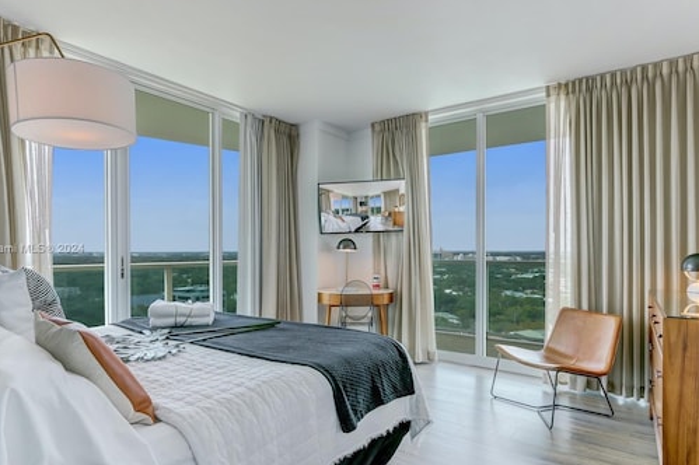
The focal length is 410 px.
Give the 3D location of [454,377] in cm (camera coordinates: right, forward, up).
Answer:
(96, 371, -133)

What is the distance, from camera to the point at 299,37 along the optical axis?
9.12 feet

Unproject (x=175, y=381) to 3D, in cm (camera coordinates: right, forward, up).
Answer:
(-63, 148, -54)

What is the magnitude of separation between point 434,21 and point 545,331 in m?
2.72

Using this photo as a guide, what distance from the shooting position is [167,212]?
3666mm

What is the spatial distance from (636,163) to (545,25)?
1354 mm

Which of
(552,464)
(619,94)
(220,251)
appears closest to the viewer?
(552,464)

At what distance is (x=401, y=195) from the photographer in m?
4.35

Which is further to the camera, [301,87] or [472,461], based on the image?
[301,87]

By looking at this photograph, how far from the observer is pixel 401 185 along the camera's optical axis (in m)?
4.34

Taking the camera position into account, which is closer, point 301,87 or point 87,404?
point 87,404

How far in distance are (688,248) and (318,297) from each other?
3.23 m

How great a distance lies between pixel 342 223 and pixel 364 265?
62 centimetres

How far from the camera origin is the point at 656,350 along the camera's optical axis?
226 cm

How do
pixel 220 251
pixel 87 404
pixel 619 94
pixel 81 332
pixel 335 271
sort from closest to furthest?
1. pixel 87 404
2. pixel 81 332
3. pixel 619 94
4. pixel 220 251
5. pixel 335 271

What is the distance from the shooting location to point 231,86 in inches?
142

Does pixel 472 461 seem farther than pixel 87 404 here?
Yes

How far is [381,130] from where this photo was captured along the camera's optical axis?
4.62 m

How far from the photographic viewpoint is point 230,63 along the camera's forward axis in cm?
318

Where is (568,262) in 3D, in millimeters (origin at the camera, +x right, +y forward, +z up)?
(1856, 3479, -261)

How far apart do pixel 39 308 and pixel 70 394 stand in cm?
132

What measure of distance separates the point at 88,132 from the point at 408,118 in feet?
10.4

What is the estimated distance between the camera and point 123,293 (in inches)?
128
